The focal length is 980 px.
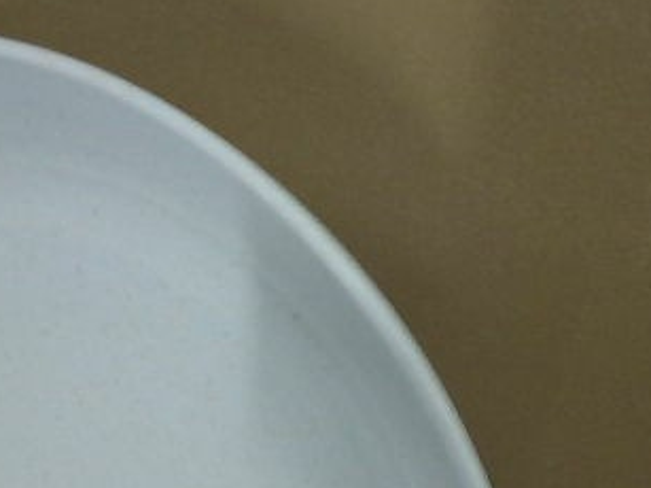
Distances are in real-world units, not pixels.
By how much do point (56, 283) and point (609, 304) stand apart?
10.4 cm

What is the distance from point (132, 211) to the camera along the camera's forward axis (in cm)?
18.5

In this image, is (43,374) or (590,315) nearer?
(590,315)

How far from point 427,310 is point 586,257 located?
0.03 meters

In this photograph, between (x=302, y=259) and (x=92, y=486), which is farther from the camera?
(x=92, y=486)

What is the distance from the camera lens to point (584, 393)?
0.584 ft

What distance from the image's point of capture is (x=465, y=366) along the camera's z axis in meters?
0.18

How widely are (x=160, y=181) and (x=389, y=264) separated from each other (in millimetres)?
44

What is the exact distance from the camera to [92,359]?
195 mm

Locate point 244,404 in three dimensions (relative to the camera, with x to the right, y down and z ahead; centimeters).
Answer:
(-1.5, 3.0, 18.6)

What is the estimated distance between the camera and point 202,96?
195 mm

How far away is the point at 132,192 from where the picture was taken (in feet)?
0.60

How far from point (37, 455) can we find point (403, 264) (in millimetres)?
81

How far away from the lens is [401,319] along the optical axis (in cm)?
18.6

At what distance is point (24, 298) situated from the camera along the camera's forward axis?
0.645 ft

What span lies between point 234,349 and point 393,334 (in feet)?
0.12

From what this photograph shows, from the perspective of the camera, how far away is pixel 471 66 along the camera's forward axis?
0.18m

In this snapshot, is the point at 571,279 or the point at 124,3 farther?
the point at 124,3

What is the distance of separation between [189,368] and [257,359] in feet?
0.05

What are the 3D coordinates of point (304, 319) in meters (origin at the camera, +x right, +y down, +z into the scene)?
(-0.004, 0.013, 0.177)

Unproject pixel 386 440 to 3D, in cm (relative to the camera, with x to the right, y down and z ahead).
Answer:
(1.1, 3.4, 17.1)
